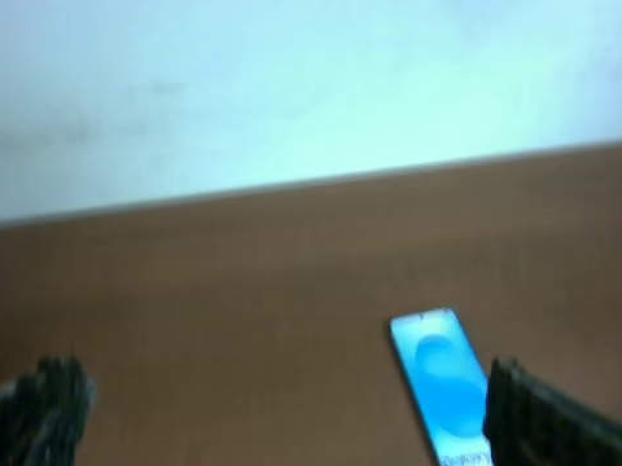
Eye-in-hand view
- finger-to-phone gap (inches): 15
